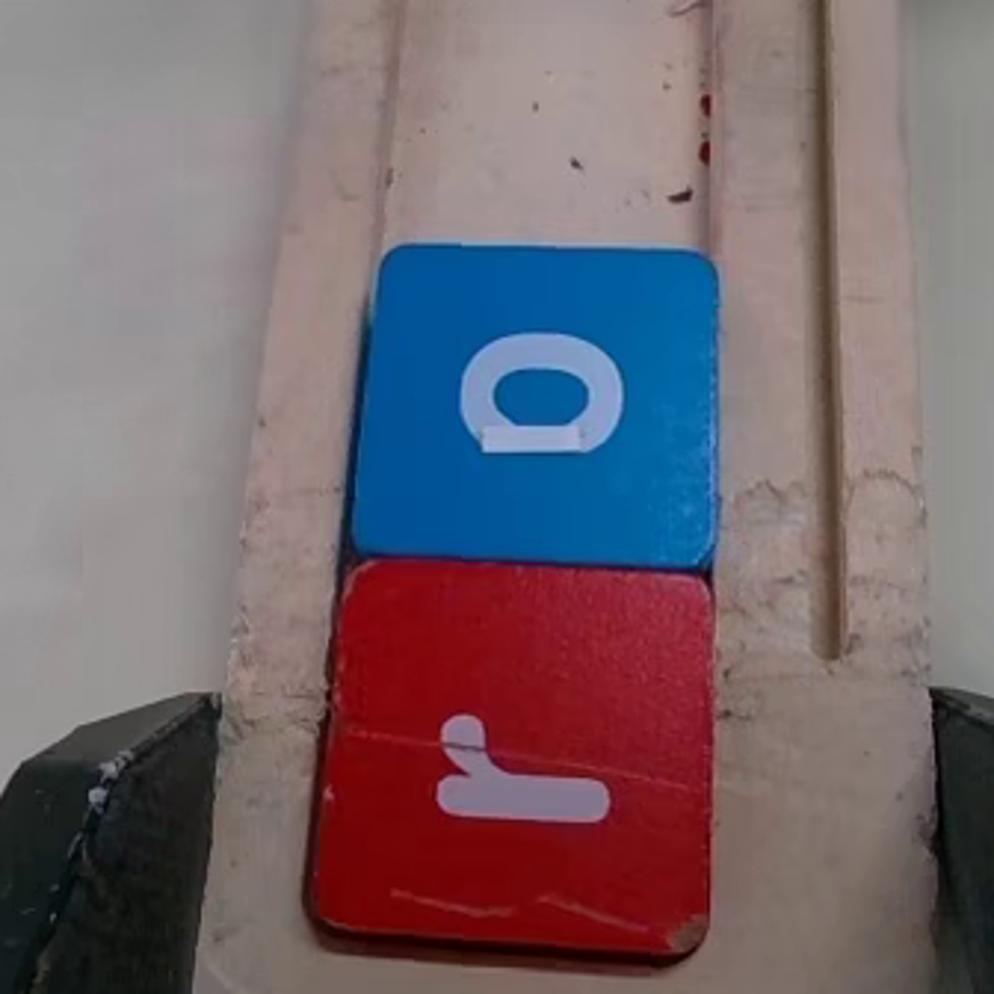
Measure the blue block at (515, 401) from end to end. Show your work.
Physical size ≈ 3.0 cm
Edges: (365, 394), (717, 412)
Size in the image = √((717 − 365)² + (412 − 394)²) = 352 px
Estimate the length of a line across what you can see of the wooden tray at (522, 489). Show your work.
Physical size ≈ 5.7 cm
Edges: (249, 489), (921, 489)
Size in the image = 921 − 249 = 672 px
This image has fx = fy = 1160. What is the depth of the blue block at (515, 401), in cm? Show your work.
Distance = focal length × physical size ÷ size in the image = 1160 × 3.0 ÷ 352 = 9.9 cm
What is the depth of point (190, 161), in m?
0.12
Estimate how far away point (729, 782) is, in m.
0.09
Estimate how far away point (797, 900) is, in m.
0.09
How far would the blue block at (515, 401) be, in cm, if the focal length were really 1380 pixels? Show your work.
Distance = focal length × physical size ÷ size in the image = 1380 × 3.0 ÷ 352 = 11.8 cm
